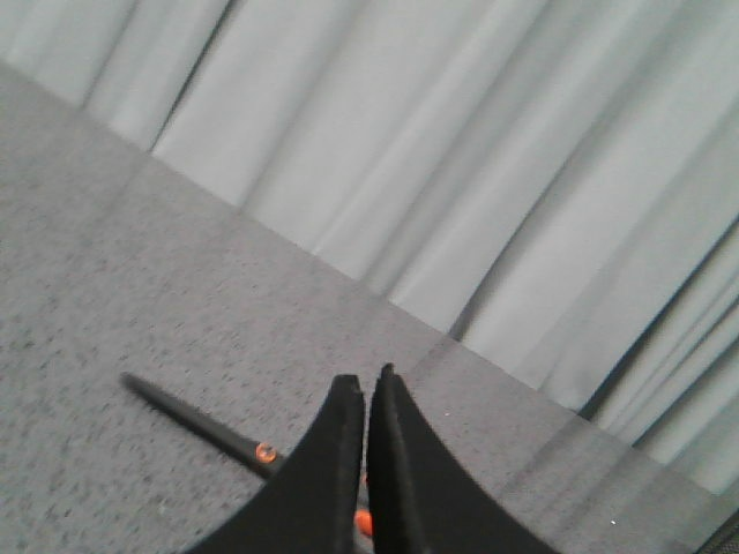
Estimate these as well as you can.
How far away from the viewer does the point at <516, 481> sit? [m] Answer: About 0.475 m from the camera.
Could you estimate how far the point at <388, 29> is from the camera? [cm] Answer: 58.2 cm or so.
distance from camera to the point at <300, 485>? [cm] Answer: Its depth is about 7.4 cm.
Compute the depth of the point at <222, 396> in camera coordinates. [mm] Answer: The point at <222, 396> sits about 322 mm away.
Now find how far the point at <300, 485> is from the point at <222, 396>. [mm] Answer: That's roughly 264 mm.
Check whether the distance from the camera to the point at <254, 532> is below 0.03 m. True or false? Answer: false
